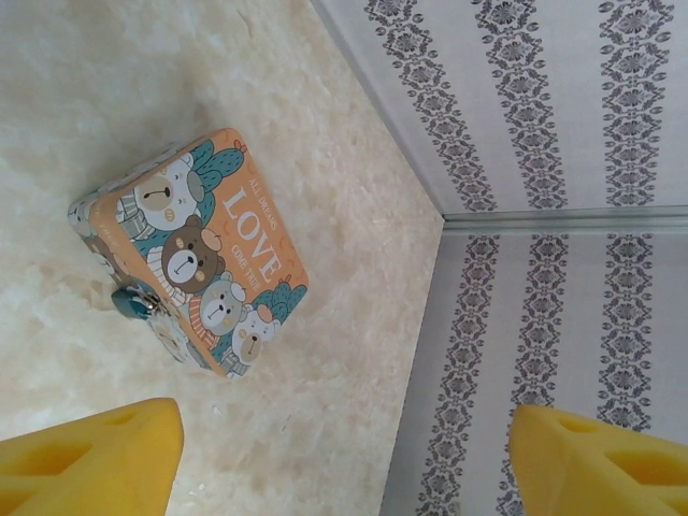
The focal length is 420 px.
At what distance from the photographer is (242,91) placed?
0.44m

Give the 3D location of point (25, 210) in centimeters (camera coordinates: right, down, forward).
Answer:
(-21.2, -3.5, 28.5)

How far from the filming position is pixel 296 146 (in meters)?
0.51

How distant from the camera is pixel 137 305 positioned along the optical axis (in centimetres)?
32.5

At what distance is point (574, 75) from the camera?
57.6 cm

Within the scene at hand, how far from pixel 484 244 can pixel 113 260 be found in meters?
0.79

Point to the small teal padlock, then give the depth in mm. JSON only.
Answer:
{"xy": [130, 304], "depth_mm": 326}

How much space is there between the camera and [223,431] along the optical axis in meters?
0.43

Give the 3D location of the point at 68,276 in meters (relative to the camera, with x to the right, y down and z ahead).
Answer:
(-0.197, 0.011, 0.308)

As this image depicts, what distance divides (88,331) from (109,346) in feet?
0.07

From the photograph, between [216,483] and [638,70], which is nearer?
[216,483]

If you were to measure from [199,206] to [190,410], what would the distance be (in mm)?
204

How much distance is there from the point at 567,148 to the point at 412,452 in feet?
2.00

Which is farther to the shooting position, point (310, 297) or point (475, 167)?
point (475, 167)

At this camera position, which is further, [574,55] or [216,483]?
[574,55]

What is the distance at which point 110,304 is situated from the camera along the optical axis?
334 mm

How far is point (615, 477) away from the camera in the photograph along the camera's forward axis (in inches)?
2.44

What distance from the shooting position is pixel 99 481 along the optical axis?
2.58 inches
